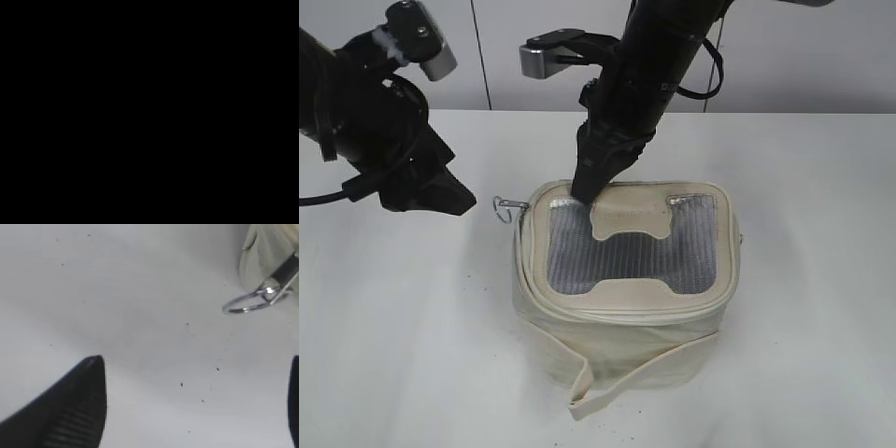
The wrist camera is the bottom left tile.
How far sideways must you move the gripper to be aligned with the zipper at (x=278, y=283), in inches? 1.3 inches right
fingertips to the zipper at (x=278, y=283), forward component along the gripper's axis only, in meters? Roughly 0.037 meters
